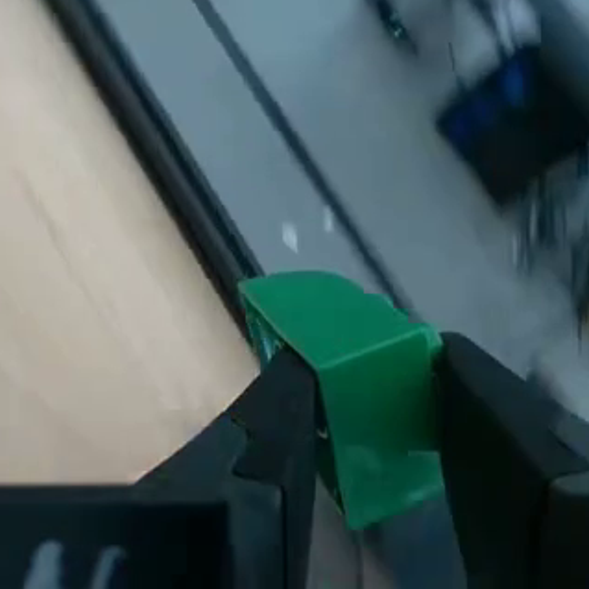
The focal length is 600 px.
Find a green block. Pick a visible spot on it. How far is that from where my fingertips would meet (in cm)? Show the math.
Where the fingertips would meet: pixel (364, 362), depth ≈ 10.9 cm
Green block: pixel (368, 349), depth ≈ 9.0 cm
Forward = object depth - fingertip depth = 9.0 - 10.9 = -1.9 cm
Right of the fingertips ≈ -0.1 cm
Down from the fingertips ≈ -0.5 cm
Total distance = √(forward² + right² + down²) = √((-1.9)² + (-0.1)² + (-0.5)²) = 2.0 cm
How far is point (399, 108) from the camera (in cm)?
219.0
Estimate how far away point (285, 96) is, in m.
1.827
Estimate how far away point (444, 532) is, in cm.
24.8
